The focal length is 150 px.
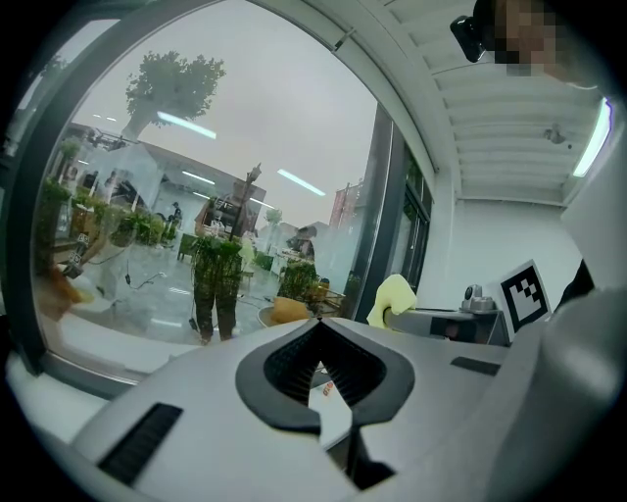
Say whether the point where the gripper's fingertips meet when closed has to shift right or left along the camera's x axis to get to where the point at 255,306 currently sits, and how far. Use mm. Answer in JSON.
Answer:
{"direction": "left", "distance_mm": 311}

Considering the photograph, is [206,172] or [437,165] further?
[437,165]

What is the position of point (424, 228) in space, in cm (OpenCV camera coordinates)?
(123.0, -21.3, 143.1)

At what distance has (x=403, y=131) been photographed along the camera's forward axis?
2.625 feet

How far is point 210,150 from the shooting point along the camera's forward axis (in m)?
0.52

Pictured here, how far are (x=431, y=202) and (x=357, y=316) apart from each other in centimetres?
155.9

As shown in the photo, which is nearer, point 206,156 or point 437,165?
point 206,156

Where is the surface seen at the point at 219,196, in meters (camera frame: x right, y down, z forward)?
(-0.419, -0.227, 0.567)

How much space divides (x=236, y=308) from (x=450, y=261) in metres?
1.91

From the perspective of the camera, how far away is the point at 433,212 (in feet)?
4.69

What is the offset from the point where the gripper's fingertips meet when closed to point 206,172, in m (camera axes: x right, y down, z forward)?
(-0.482, -0.385, 0.407)

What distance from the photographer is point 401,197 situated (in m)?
0.87

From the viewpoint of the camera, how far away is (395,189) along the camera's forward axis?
0.91 m

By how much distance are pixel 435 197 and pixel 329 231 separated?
1.52 metres

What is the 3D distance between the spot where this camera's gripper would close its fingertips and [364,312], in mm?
866

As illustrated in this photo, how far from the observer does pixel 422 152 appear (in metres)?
1.10

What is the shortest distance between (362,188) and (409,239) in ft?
2.41

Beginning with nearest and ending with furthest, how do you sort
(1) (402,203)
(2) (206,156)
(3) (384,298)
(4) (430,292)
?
(3) (384,298)
(2) (206,156)
(1) (402,203)
(4) (430,292)

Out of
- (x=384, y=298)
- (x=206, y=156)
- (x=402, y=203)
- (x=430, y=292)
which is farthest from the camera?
(x=430, y=292)

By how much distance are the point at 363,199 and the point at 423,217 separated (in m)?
0.85

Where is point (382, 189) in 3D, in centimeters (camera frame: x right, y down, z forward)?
(48.5, -41.9, 96.9)

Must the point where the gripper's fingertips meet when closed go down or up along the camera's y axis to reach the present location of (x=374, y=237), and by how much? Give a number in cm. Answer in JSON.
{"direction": "up", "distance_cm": 12.0}

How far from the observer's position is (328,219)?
35.94 inches

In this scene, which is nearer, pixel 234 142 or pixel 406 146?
pixel 234 142

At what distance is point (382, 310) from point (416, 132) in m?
1.68

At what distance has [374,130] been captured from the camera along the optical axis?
1.07 m

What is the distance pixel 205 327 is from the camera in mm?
568
